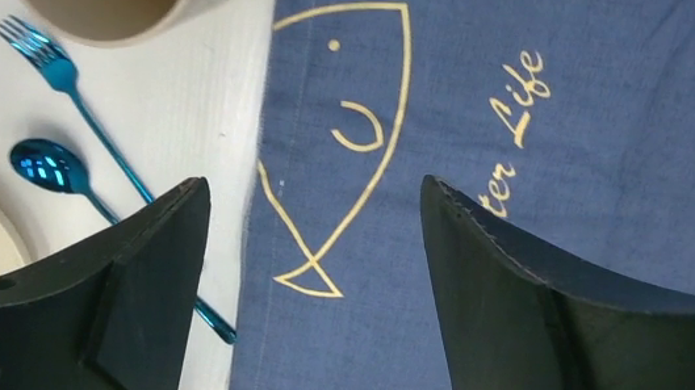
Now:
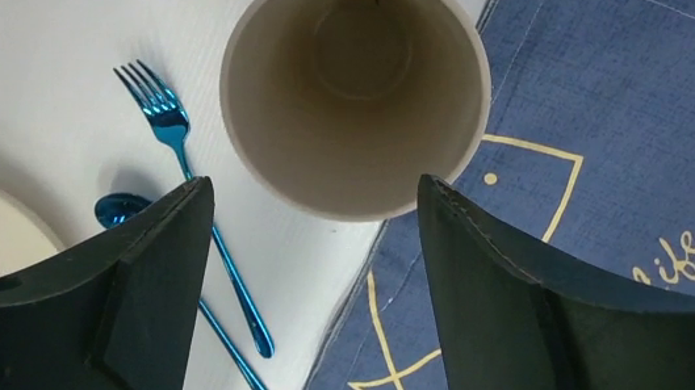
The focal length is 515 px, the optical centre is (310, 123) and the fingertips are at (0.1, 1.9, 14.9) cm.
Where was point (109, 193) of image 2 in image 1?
[17, 142]
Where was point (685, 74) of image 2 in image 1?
out of view
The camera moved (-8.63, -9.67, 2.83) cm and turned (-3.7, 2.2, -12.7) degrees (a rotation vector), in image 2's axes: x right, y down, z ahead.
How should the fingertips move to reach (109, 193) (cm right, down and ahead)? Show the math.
In image 1: (17, 142)
Lens distortion: small
Without the rotation = (17, 142) rotated by (3.7, -2.2, 12.7) degrees = (-4, 40)
Disparity in y = 40 - 193 = -153 px
Pixels from centre = 40 - 123 = -83 px
Depth = (focal length · move down - pixels from centre · move ahead) / disparity = (515 · (-9.67) - (-83) · 2.83) / (-153) = (-4980.05 - (-234.89)) / (-153) = -4745.16 / (-153) = 31.0 cm
Right of the camera = (x - centre x) · depth / focal length = (109 - 310) · 31.0 / 515 = -12.1 cm
Down from the camera = (y - centre y) · depth / focal length = (193 - 123) · 31.0 / 515 = 4.2 cm
Offset = (right, down, depth) - fingertips = (-12.1, 4.2, 31.0) - (0.1, 1.9, 14.9) = (-12.2, 2.3, 16.1) cm
Would closing now pinch that exact spot? no
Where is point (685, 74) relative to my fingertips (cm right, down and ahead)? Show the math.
In image 1: out of view, so can't triangulate
Depth ≈ 26.2 cm
Right of the camera ≈ 19.4 cm
Down from the camera ≈ -2.5 cm
Offset = (right, down, depth) - fingertips = (19.4, -2.5, 26.2) - (0.1, 1.9, 14.9) = (19.3, -4.4, 11.3) cm
Would closing now pinch that exact spot? no
